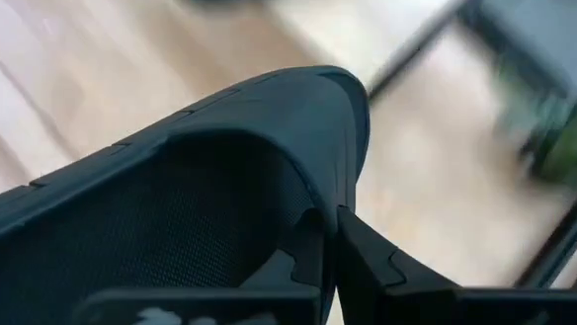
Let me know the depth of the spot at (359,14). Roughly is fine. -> About 44 centimetres from the camera.
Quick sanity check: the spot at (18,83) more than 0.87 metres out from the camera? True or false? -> False.
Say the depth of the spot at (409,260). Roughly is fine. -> The camera is 7 centimetres from the spot at (409,260).
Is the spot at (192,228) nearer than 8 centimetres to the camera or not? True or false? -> False.
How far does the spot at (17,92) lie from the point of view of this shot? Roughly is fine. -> Somewhere near 36 centimetres.
